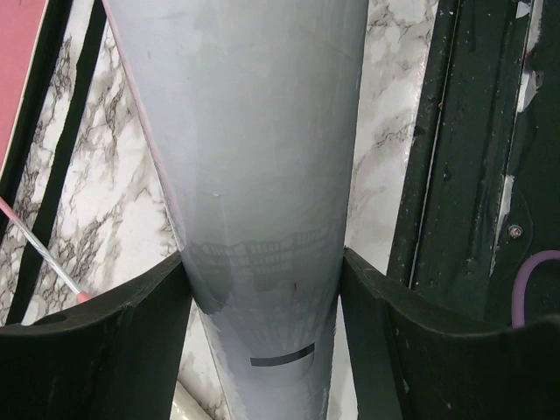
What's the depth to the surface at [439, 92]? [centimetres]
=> 32.0
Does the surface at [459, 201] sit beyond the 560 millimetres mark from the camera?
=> no
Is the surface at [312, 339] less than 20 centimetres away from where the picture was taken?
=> yes
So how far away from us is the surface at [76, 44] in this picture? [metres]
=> 0.370
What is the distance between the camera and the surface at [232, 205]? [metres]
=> 0.093
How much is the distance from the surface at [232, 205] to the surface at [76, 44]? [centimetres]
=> 39.4
